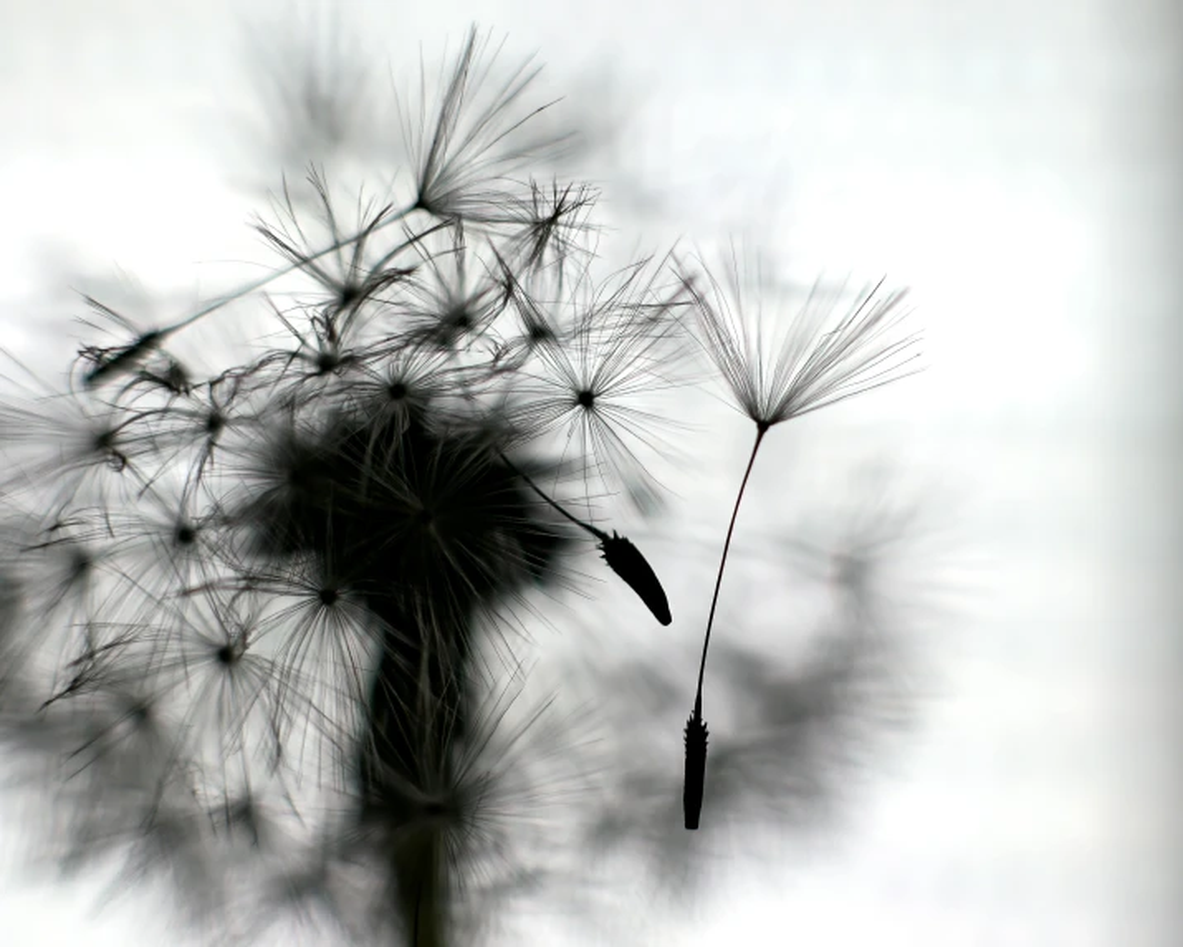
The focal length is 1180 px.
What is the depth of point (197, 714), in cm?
3.6
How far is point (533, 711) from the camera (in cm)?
3.7
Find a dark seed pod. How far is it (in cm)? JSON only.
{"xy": [694, 769], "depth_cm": 3.6}
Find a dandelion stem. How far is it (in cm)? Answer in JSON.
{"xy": [722, 567], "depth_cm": 3.4}
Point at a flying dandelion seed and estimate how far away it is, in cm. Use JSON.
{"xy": [786, 379], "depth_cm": 3.7}
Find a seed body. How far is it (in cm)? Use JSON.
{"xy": [636, 575], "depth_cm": 3.4}
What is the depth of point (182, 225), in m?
0.04
